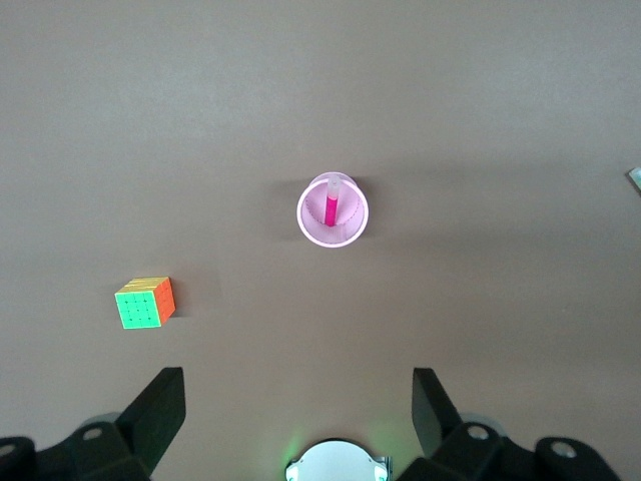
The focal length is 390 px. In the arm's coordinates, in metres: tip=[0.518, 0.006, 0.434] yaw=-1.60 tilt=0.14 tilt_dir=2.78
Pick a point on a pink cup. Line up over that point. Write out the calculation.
Pink cup: pixel (333, 212)
Going straight down, the gripper lands at: (329, 223)
Error right in the picture: about 0.005 m
Error up in the picture: about 0.019 m
Picture right, in the arm's axes = (cos(yaw), sin(yaw)) = (cos(-1.60), sin(-1.60)) = (-0.029, -1.000)
Picture up, in the arm's axes = (-sin(yaw), cos(yaw)) = (1.000, -0.029)
Move = error right * picture right + error up * picture up = 0.005 * (-0.029, -1.000) + 0.019 * (1.000, -0.029) = (0.019, -0.006) m
Target = tip + move = (0.518, 0.006) + (0.019, -0.006) = (0.537, 0.000) m
Distance to move = sqrt(0.019^2 + (-0.006)^2) = 0.01992 m
Lined up before moving (within 0.02 m)? 0.01992 < 0.02, so yes
